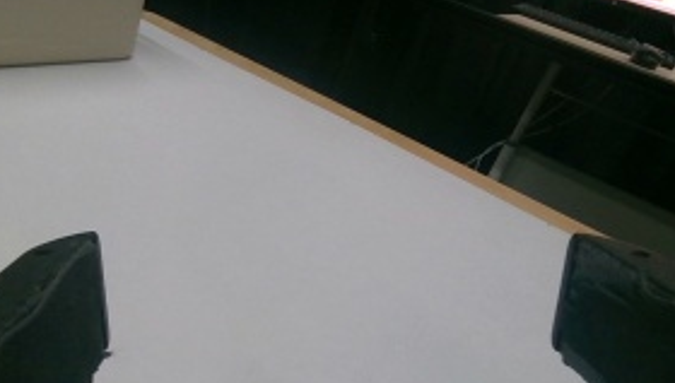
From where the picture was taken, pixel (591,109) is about 165 cm away.
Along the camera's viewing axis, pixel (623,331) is 8 cm out.
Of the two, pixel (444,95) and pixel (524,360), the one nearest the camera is pixel (524,360).
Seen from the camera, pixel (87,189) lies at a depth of 28 cm.
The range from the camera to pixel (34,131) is 32 cm.
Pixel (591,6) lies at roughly 154 cm from the camera.
